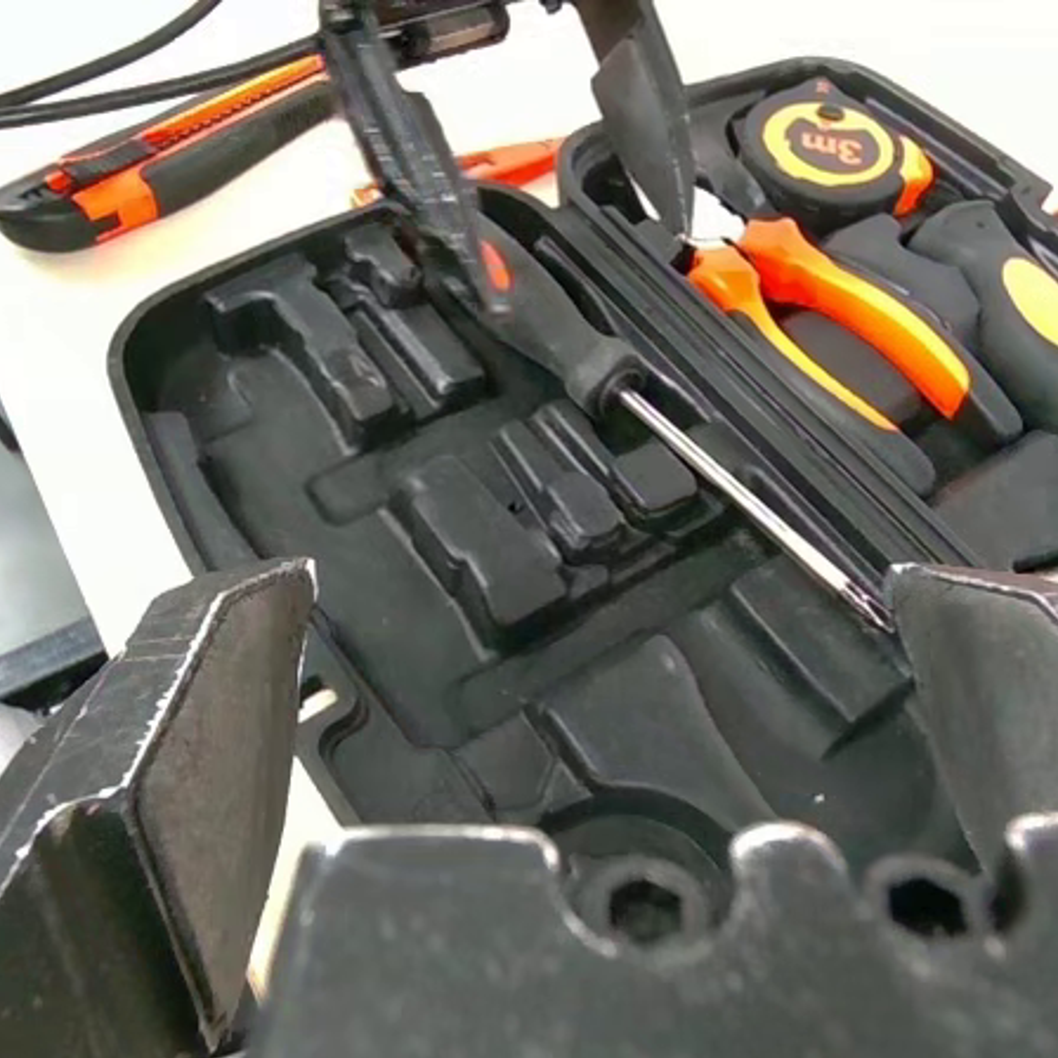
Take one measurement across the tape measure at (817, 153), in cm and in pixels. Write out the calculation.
Real size: about 6.3 cm
Endpoints: (753, 108), (901, 213)
Size in pixels = sqrt((901 - 753)^2 + (213 - 108)^2) = 181 px
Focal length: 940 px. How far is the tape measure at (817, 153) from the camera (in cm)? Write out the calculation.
Distance = focal length * real size / size in pixels = 940 * 6.3 / 181 = 32.7 cm
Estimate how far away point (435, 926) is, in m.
0.046
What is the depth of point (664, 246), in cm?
29.0
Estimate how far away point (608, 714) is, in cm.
21.0
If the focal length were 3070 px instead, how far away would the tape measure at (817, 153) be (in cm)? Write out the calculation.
Distance = focal length * real size / size in pixels = 3070 * 6.3 / 181 = 106.9 cm
